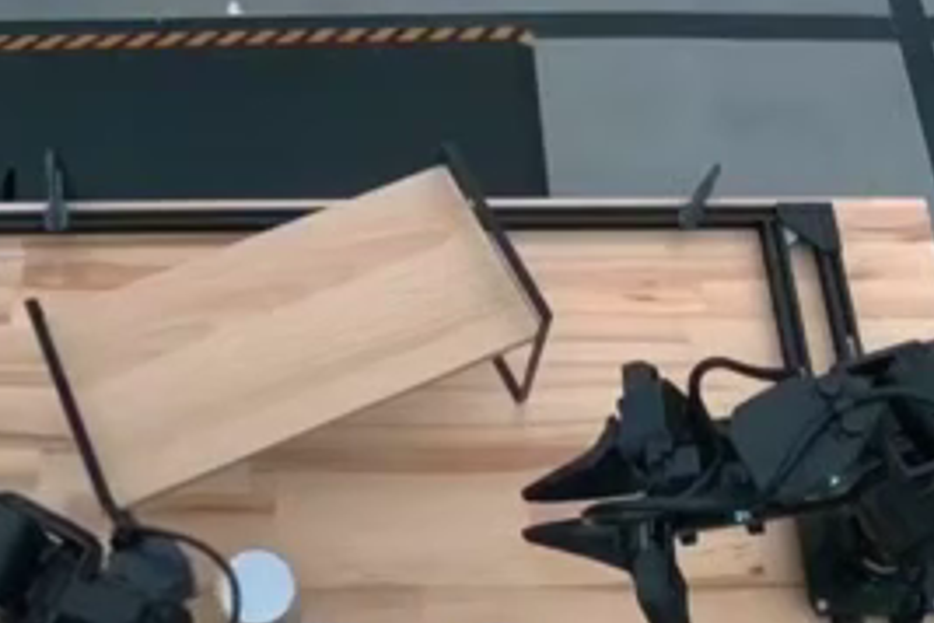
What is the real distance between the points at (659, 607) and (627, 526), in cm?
6.3
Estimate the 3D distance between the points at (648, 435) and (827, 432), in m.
0.096
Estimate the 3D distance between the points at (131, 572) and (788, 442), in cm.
46.9
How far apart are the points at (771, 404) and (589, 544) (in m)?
0.165
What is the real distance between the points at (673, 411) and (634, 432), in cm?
2.7
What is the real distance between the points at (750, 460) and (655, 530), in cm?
6.9
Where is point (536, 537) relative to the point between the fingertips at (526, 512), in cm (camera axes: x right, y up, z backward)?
0.4, -1.4, 1.8
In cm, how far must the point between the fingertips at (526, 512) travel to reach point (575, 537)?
4.7
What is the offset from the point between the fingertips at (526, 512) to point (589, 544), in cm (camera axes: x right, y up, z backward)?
3.5, -1.6, 3.2
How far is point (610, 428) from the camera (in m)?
0.712
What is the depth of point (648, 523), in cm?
67.0
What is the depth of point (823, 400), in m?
0.578
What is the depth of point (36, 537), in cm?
70.3
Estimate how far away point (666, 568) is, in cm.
63.6
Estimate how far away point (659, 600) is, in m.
0.626
